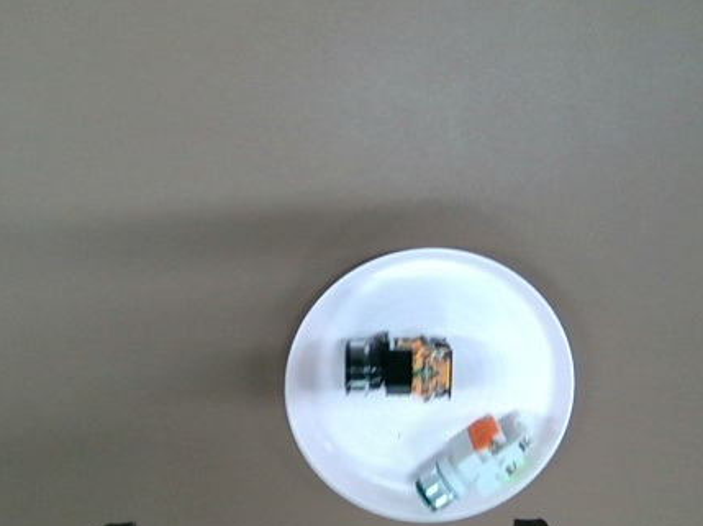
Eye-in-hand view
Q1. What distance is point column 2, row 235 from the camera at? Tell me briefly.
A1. Roughly 16 inches.

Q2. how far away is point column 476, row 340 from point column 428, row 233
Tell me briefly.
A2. Roughly 3 inches in a straight line.

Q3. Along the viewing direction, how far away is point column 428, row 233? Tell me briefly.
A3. I'd say 16 inches.

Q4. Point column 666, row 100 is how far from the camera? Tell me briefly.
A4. It's roughly 15 inches from the lens.

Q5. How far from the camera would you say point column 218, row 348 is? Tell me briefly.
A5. 17 inches.

